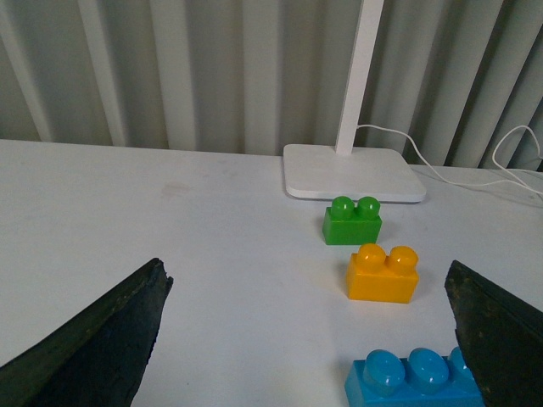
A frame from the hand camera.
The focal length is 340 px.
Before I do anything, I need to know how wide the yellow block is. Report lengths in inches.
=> 2.7
